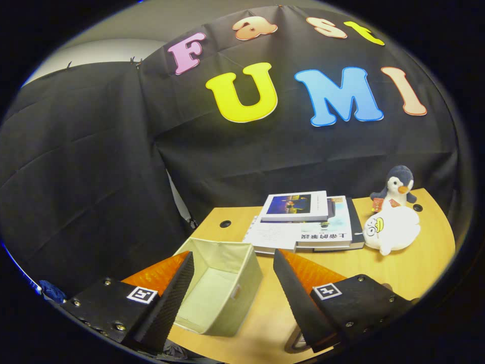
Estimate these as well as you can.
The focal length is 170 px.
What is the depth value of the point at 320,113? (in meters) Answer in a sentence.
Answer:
The distance from the camera to the point at 320,113 is 0.603 meters.
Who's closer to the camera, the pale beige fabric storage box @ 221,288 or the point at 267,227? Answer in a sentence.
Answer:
Of the pale beige fabric storage box @ 221,288 and the point at 267,227, the lower depth value goes to the pale beige fabric storage box @ 221,288.
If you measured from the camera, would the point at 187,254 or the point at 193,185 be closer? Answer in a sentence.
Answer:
Between the point at 187,254 and the point at 193,185, the one that comes first in depth is the point at 187,254.
